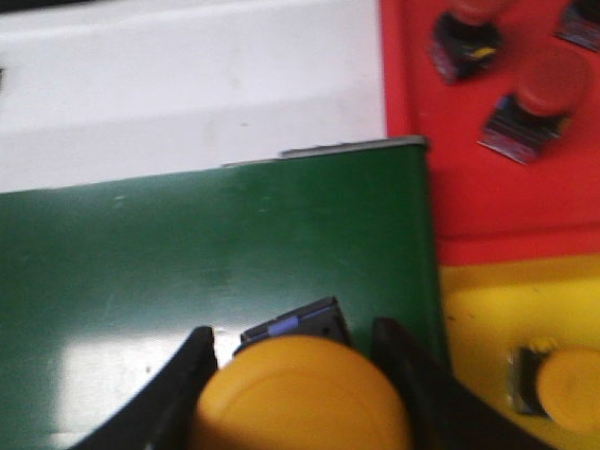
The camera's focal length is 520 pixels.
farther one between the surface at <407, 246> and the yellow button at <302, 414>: surface at <407, 246>
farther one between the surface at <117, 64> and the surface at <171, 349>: surface at <117, 64>
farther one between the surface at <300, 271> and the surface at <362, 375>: surface at <300, 271>
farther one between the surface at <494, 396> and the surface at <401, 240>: surface at <494, 396>
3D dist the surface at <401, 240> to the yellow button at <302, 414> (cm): 19.2
